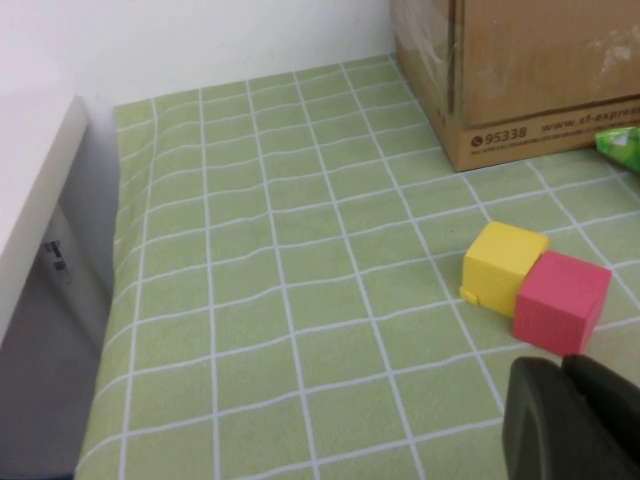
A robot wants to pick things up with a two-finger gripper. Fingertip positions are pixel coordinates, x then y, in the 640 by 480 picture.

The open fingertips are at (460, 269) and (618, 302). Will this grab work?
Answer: Yes

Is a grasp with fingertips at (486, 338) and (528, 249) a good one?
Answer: Yes

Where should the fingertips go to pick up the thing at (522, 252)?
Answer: [[453, 281], [613, 322]]

